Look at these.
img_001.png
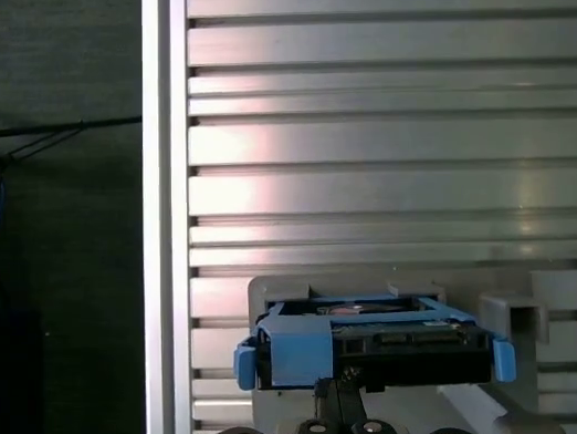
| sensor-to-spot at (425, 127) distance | 34.0 centimetres |
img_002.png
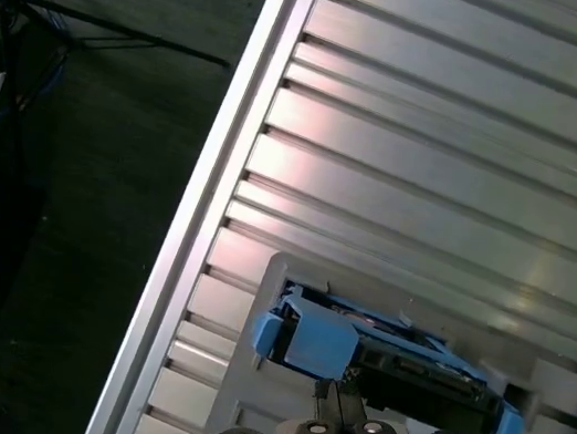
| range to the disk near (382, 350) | 18.5 centimetres |
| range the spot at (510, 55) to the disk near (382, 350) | 27.4 centimetres |
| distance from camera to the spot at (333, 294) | 32.6 centimetres |
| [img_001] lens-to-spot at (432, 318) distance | 21.5 centimetres |
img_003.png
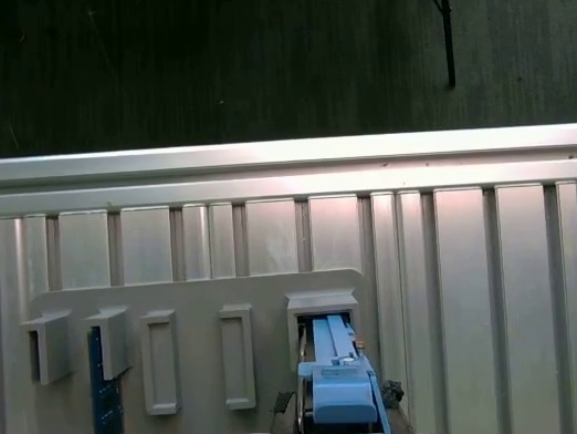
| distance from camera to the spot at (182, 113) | 110.7 centimetres |
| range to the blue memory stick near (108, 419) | 25.0 centimetres |
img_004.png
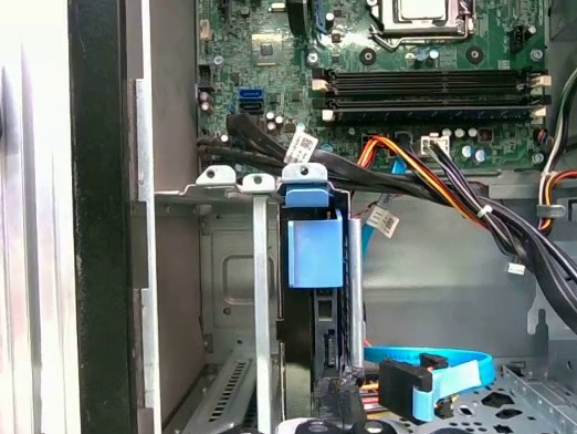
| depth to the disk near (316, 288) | 17.3 centimetres |
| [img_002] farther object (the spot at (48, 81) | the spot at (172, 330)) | the spot at (48, 81) |
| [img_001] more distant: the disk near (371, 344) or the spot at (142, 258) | the spot at (142, 258) |
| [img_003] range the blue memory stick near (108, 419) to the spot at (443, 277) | 21.6 centimetres |
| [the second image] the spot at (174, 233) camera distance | 35.0 centimetres |
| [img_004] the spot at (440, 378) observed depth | 15.5 centimetres |
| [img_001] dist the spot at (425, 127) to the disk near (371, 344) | 21.1 centimetres |
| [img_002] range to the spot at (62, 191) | 122.5 centimetres |
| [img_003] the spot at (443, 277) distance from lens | 26.9 centimetres |
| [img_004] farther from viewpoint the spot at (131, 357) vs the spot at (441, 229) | the spot at (441, 229) |
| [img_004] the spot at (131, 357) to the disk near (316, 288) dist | 7.3 centimetres |
